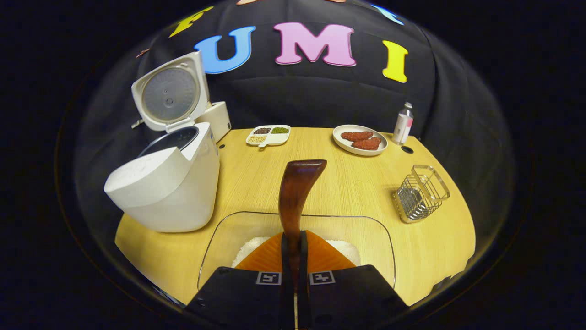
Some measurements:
Prompt: I need the actual distance from pixel x=379, y=185 to pixel x=326, y=169, not the on-screen one.
Response: 144mm

Prompt: From where the camera stands, is pixel x=277, y=241 or pixel x=402, y=249 closer?
Response: pixel x=277, y=241

Prompt: Out of pixel x=249, y=96 and pixel x=326, y=169, which is closer in?
Response: pixel x=326, y=169

